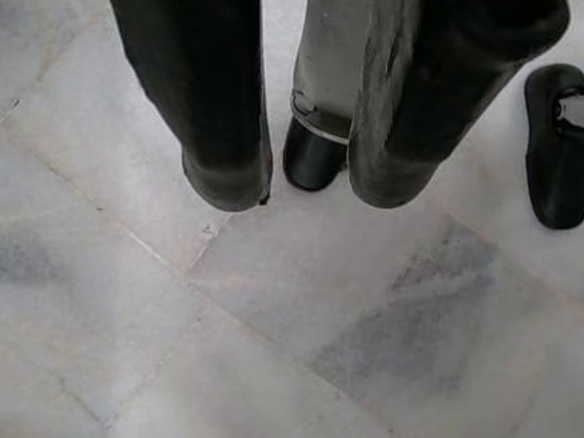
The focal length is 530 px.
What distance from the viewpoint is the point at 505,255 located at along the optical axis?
61.5 cm

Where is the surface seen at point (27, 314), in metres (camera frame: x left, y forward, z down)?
(0.303, 0.591, 0.109)

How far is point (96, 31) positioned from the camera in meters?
0.607

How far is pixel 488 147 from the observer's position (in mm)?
621

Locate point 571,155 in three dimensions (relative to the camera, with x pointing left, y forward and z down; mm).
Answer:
(-310, 583, -70)

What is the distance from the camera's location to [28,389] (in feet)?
1.922

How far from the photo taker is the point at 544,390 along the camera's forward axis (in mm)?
607

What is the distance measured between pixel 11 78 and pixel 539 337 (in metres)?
0.682

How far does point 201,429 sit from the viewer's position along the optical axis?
58.8 cm

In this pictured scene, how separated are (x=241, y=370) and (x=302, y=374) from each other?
7.1 cm

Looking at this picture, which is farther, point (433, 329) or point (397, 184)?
point (433, 329)

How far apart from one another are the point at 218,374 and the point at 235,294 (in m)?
0.094

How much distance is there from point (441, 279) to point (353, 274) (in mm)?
104

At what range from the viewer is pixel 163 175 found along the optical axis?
60.5 cm

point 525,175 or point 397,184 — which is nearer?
point 397,184

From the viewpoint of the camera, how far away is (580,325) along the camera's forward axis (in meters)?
0.614

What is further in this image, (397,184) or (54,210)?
(54,210)

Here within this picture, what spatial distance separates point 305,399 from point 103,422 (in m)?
0.233

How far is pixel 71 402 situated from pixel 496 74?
631 mm

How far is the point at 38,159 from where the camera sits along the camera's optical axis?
1.966 feet

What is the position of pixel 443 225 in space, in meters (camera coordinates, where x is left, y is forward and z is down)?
(-0.177, 0.614, 0.007)
